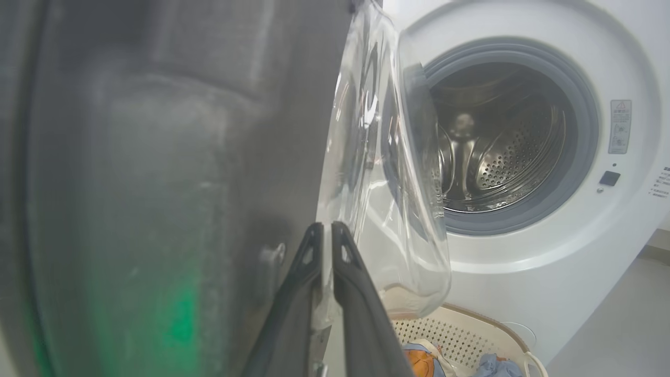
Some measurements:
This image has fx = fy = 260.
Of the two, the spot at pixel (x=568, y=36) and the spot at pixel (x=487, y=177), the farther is the spot at pixel (x=487, y=177).
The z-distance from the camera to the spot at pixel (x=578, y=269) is 17.9 inches.
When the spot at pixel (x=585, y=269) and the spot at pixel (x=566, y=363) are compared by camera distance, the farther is the spot at pixel (x=566, y=363).
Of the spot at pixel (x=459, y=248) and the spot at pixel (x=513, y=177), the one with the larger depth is the spot at pixel (x=459, y=248).
